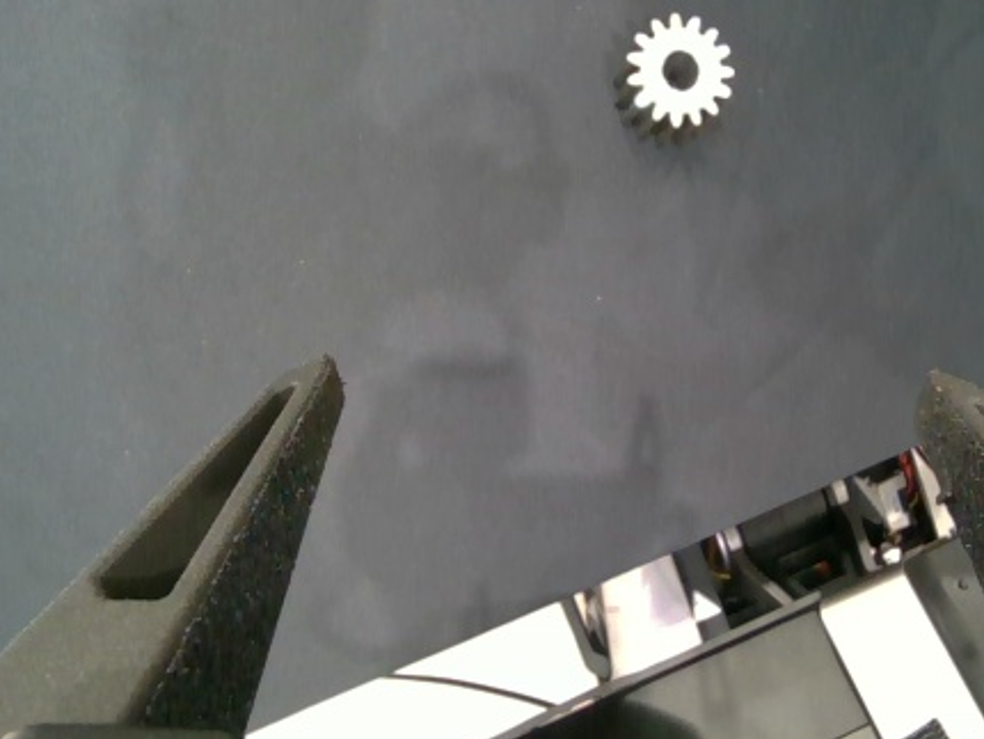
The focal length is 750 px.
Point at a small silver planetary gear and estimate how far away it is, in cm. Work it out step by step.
Pixel: (671, 88)
Edges: (631, 66), (727, 86)
Size in the image = √((727 − 631)² + (86 − 66)²) = 98 px
Real size ≈ 3.9 cm
Distance from the camera = focal length × real size / size in the image = 750 × 3.9 / 98 = 29.8 cm
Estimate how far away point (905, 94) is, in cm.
32.9
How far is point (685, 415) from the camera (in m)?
0.327
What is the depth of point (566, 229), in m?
0.310
